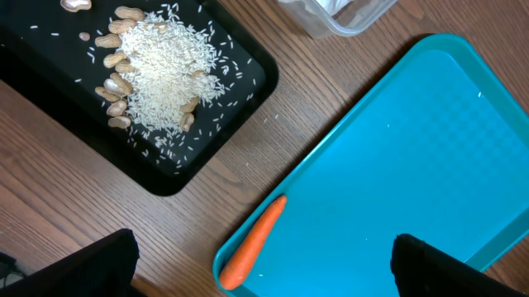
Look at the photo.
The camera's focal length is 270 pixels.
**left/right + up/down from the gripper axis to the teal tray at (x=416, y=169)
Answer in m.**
0.193 right, 0.101 down

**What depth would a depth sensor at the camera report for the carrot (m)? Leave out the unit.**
0.321

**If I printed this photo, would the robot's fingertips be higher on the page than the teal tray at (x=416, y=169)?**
no

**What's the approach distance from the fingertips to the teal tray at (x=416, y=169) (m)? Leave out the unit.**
0.224

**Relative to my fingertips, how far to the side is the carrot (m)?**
0.033 left

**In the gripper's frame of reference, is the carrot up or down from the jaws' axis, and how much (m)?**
0.198 down

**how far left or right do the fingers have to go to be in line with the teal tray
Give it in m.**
0.193 right

